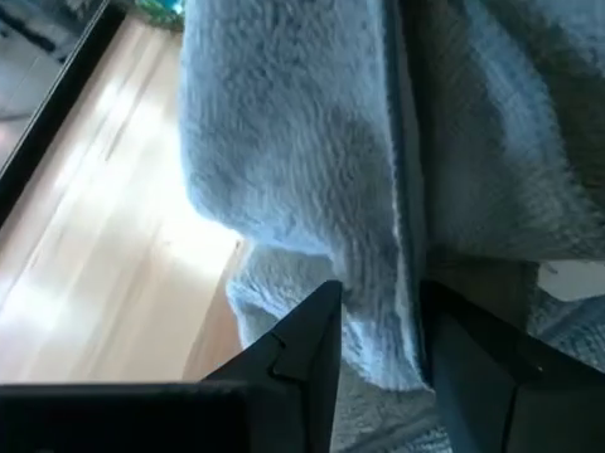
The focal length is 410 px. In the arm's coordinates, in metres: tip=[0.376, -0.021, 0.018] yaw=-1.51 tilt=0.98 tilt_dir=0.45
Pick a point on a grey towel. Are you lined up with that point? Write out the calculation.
Grey towel: pixel (403, 271)
Going straight down, the gripper lands at: (387, 301)
Offset right in the picture: about 0.011 m
Offset up in the picture: about 0.001 m
Picture right, in the arm's axes = (cos(yaw), sin(yaw)) = (cos(-1.51), sin(-1.51)) = (0.061, -0.998)
Picture up, in the arm's axes = (-sin(yaw), cos(yaw)) = (0.998, 0.061)
Move = offset right * picture right + offset up * picture up = 0.011 * (0.061, -0.998) + 0.001 * (0.998, 0.061) = (0.002, -0.011) m
Goal = tip + move = (0.376, -0.021) + (0.002, -0.011) = (0.378, -0.032) m
Distance to move = sqrt(0.002^2 + (-0.011)^2) = 0.011 m
Lined up (within 0.02 m)? 0.011 < 0.02, so yes
